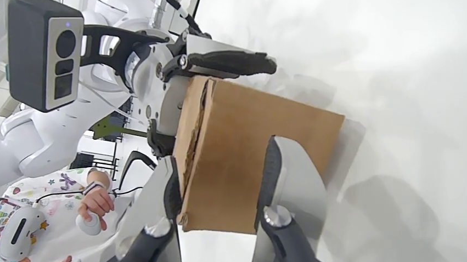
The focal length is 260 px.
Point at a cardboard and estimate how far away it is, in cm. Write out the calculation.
Pixel: (228, 121)
Edges: (227, 230), (268, 93)
Apparent span = sqrt((268 - 227)^2 + (230 - 93)^2) = 143 px
Real span: about 7.4 cm
Depth = focal length * real span / apparent span = 260 * 7.4 / 143 = 13.5 cm
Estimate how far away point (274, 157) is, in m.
0.102
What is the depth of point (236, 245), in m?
0.267
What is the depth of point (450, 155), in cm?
10.6
